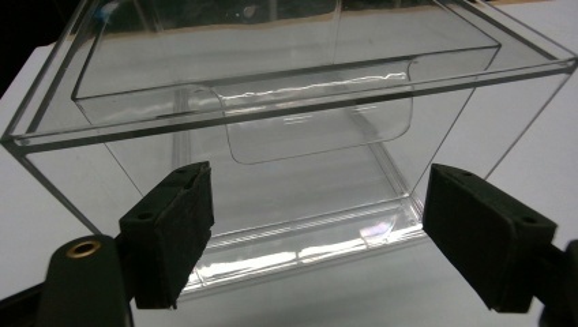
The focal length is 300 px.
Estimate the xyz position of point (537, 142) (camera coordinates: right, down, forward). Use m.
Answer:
(0.190, -0.016, 0.225)

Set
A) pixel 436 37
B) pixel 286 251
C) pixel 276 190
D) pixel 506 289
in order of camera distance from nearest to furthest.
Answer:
pixel 506 289 → pixel 436 37 → pixel 286 251 → pixel 276 190

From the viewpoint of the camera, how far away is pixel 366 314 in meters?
0.146

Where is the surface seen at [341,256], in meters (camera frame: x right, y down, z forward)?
(0.029, 0.052, 0.166)

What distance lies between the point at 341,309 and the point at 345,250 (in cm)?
3.2

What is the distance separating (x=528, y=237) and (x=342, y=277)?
10.7 cm

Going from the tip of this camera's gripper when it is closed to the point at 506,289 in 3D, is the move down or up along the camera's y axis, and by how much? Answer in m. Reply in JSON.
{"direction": "down", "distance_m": 0.022}

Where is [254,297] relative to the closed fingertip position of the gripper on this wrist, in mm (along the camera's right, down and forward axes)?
(-28, 61, 38)

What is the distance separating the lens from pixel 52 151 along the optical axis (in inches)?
2.72

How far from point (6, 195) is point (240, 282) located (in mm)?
168

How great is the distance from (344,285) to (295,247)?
0.109 ft

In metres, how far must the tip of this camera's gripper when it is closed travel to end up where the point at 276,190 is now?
0.081

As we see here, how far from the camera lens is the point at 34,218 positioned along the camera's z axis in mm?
180

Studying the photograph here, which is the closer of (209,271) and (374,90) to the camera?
(374,90)

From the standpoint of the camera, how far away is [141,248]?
0.216ft

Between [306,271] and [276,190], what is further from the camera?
[276,190]

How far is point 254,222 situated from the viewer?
0.179m

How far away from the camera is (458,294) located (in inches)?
5.97

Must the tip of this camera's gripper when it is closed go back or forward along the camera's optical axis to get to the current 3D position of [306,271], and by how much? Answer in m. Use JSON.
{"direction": "forward", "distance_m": 0.047}

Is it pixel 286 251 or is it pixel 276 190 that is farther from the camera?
pixel 276 190

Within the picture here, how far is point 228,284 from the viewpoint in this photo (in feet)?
0.512

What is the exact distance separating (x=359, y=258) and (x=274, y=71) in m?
0.189

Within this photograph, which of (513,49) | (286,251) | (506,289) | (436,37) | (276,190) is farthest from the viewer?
(276,190)

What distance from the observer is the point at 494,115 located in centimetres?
10.7

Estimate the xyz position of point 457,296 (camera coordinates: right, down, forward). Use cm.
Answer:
(8.7, 6.8, 15.1)

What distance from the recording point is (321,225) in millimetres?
178

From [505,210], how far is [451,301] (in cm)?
10.5
